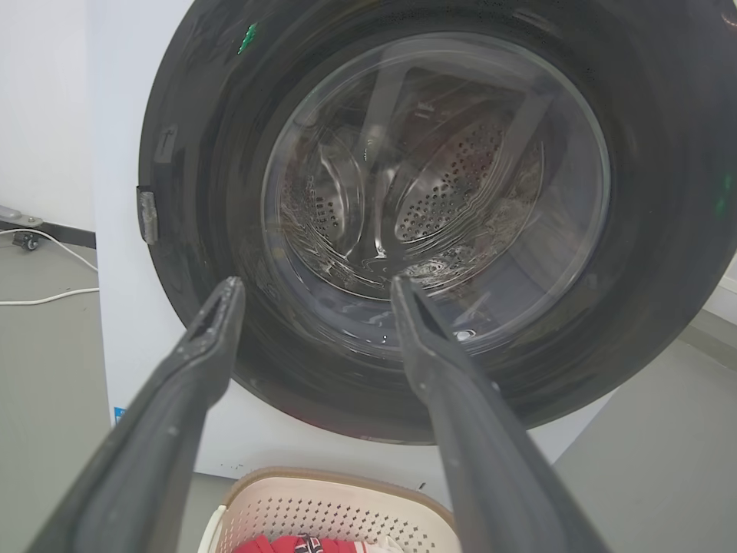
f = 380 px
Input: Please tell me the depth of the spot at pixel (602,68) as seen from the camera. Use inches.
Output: 11.1 in.
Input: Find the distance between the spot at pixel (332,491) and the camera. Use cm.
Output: 50.1 cm.
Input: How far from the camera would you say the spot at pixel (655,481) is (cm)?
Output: 83.3 cm.
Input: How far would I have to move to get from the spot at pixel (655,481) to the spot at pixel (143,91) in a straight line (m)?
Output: 1.118 m.
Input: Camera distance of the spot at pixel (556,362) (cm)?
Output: 41.4 cm.
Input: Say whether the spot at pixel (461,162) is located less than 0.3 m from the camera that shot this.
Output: No.
